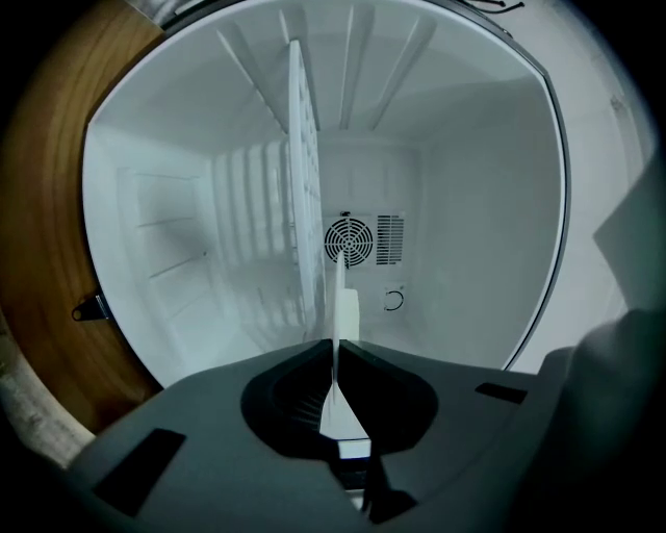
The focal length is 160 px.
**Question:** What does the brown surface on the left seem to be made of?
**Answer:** Wood, or something with a wood-grain finish.

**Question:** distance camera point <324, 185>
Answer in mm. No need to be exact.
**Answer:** It's roughly 258 mm from the lens.

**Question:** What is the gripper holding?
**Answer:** Nothing that can be seen.

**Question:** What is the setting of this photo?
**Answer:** The camera is looking into an empty white compartment, like the inside of a small fridge or cooler.

